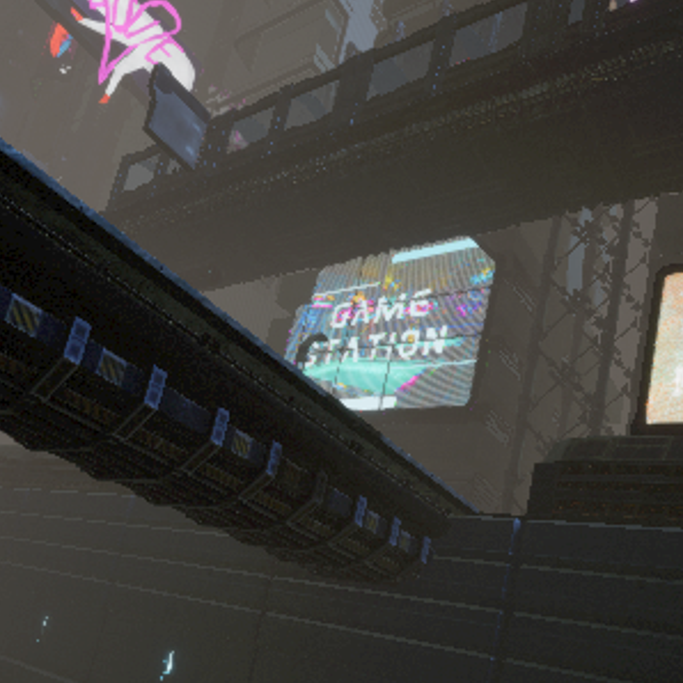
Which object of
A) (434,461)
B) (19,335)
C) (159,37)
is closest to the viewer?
(19,335)

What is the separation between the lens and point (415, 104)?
2339 centimetres

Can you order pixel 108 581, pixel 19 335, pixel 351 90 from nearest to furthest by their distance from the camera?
pixel 19 335
pixel 108 581
pixel 351 90

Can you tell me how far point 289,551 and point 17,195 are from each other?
8.73 metres

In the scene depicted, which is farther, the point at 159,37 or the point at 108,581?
the point at 159,37

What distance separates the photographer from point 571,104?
21.5m

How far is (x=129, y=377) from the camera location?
30.3 ft

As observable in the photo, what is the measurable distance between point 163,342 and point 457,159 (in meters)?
16.1

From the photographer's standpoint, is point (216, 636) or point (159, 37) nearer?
point (216, 636)

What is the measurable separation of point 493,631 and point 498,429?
1799 centimetres

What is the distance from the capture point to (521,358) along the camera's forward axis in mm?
33986

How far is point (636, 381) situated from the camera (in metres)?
27.1

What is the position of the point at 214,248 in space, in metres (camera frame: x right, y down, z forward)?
(-5.27, -3.53, 30.38)

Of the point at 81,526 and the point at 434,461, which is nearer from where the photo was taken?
the point at 81,526

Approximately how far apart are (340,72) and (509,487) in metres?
15.4

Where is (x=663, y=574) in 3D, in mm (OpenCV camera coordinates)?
(5594, 4214, 13582)

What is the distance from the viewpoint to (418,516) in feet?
49.0

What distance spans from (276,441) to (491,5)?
56.3ft

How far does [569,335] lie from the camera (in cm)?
3793

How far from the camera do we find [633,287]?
3161 inches

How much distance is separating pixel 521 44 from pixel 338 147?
572cm

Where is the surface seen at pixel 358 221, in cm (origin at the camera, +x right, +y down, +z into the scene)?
(35, -387, 2727)

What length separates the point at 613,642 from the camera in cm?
1325
